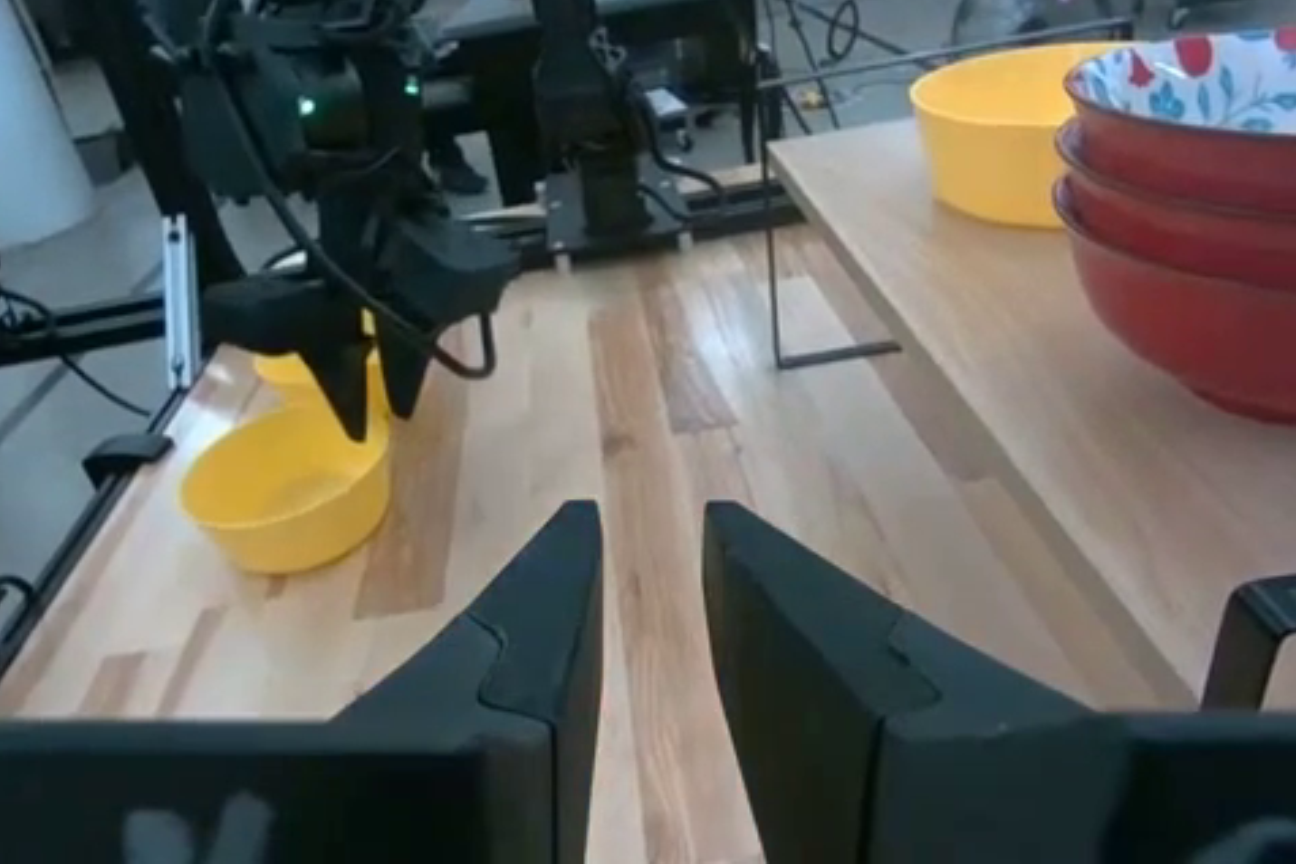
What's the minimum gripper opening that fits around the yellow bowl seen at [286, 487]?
11.6 centimeters

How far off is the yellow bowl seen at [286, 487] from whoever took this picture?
53.9 centimeters

